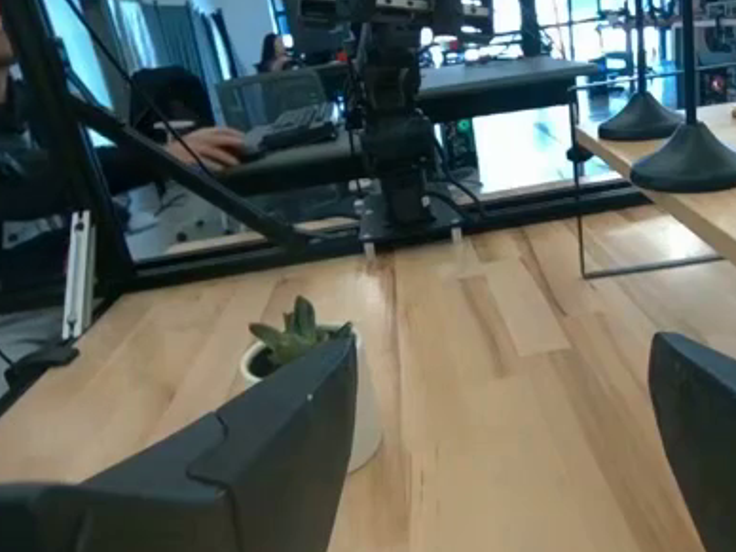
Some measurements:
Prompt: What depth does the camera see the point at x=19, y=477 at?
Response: 46.3 centimeters

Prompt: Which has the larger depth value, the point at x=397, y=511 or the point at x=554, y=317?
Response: the point at x=554, y=317

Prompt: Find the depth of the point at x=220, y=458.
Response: 6.6 centimeters

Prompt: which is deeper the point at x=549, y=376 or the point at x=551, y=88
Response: the point at x=551, y=88

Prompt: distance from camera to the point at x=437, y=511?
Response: 34.2 centimeters

